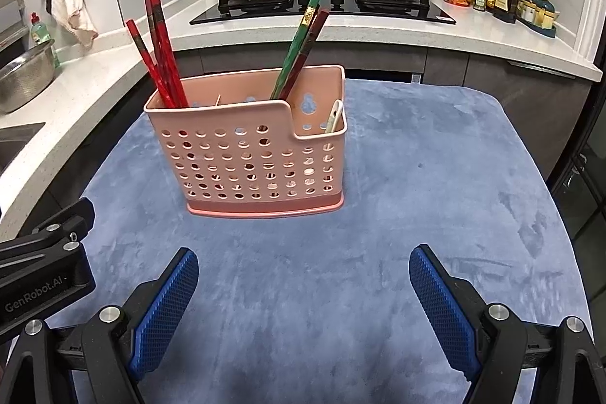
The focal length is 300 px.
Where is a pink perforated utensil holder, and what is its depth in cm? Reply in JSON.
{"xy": [244, 157], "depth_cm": 28.0}
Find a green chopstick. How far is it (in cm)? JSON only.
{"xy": [279, 86], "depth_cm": 28.3}
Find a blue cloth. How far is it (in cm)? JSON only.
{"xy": [303, 362], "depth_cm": 22.4}
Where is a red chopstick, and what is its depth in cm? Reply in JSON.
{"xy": [130, 23], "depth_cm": 24.2}
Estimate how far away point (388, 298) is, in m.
0.262
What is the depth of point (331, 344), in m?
0.235
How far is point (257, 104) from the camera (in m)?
0.238
